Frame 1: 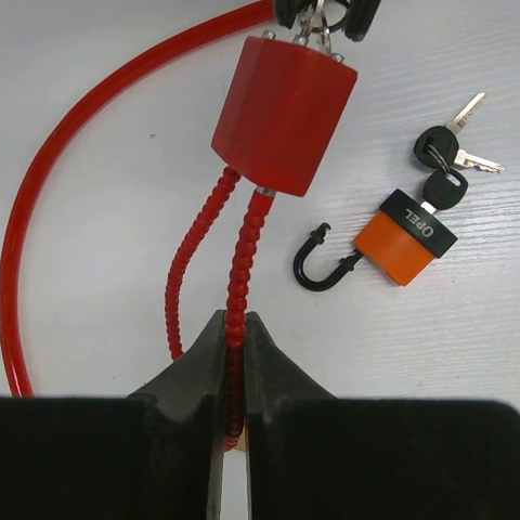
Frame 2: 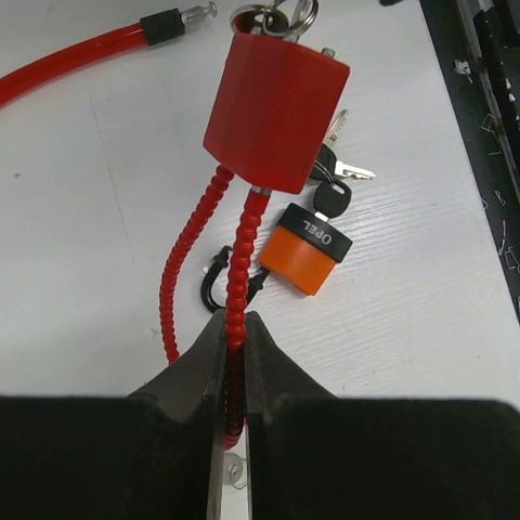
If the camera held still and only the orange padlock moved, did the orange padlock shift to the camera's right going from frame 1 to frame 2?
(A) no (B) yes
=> (A) no
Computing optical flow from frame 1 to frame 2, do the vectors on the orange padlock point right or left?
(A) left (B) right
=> (A) left
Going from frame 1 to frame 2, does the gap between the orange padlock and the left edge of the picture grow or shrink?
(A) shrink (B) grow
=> (A) shrink
